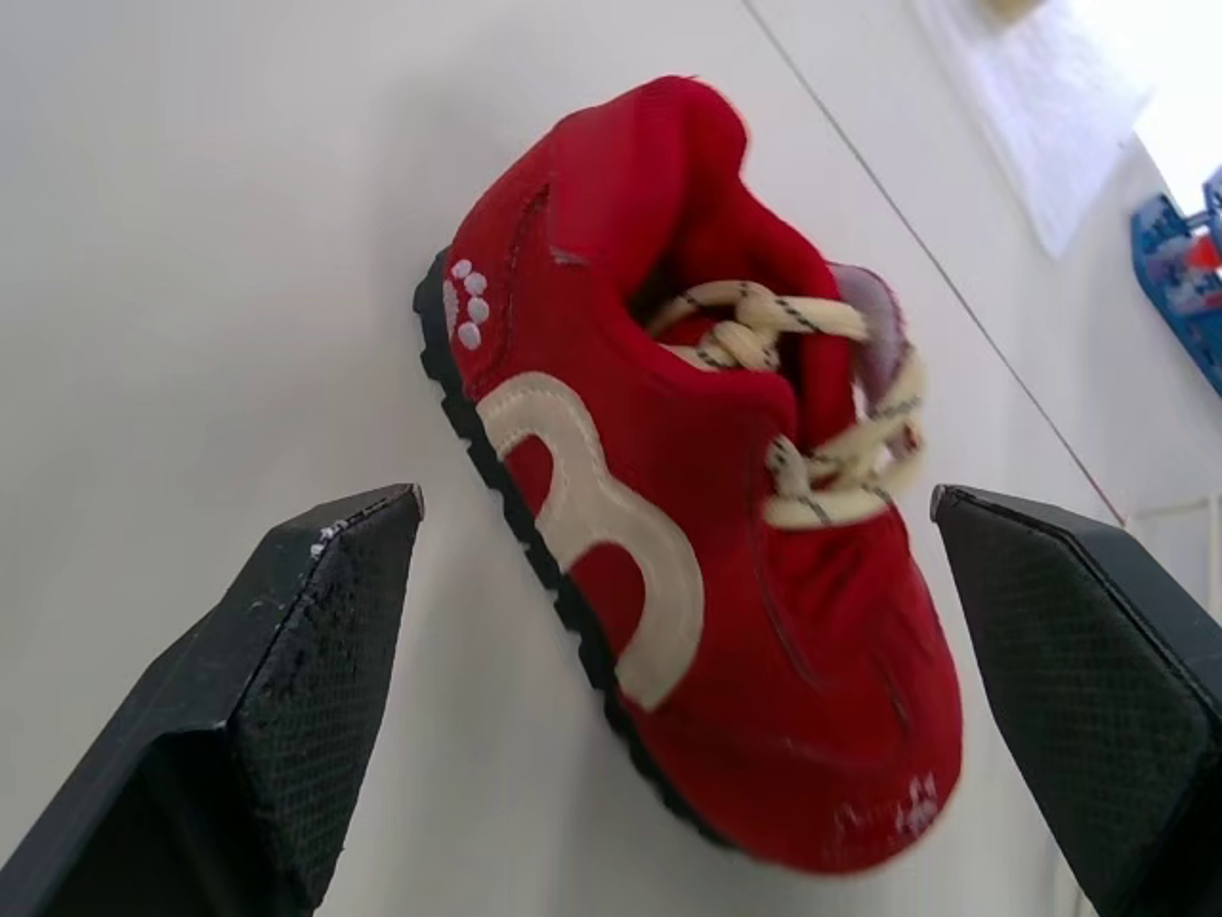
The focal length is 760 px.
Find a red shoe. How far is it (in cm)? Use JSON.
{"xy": [736, 581], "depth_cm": 12.5}
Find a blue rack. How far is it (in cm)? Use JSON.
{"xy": [1186, 291], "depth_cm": 43.0}
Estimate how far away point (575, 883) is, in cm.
12.9
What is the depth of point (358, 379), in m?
0.130
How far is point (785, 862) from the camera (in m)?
0.144
